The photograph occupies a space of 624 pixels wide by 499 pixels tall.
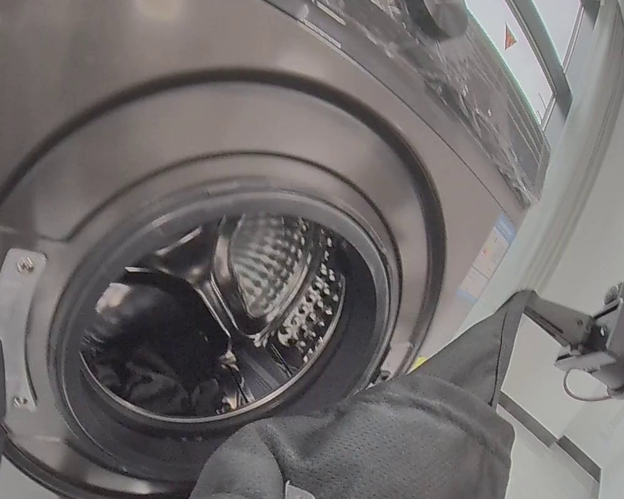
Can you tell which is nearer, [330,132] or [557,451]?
[330,132]

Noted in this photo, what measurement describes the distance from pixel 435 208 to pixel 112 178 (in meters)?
0.263

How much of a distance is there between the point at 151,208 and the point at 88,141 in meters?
0.053

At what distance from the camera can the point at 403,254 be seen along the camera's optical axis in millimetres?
317

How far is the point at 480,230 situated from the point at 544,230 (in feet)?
5.674

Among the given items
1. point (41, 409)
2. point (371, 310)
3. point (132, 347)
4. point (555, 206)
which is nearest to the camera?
point (41, 409)

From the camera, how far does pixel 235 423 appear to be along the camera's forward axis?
36.6 cm

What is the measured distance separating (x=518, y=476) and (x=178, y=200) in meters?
1.837

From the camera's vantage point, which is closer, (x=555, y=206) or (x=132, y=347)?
(x=132, y=347)

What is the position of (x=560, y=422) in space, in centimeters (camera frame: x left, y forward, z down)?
(-170.6, 170.7, 104.0)

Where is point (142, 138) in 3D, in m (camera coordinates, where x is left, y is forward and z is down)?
(0.094, 0.171, -0.067)

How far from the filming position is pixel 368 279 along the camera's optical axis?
0.308 meters

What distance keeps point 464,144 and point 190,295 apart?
454mm

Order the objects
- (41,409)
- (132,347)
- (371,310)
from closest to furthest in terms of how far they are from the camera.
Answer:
(41,409)
(371,310)
(132,347)

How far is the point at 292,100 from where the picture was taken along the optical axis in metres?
0.209

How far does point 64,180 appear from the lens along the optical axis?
6.00 inches

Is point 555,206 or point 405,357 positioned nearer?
point 405,357

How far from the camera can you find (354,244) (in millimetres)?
272

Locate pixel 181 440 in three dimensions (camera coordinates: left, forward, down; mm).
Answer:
(153, 321, 224)

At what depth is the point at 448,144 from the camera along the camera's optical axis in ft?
0.903

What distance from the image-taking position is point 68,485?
0.645 ft

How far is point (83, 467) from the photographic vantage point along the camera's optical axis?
0.694 ft

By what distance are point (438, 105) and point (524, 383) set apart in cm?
239.4
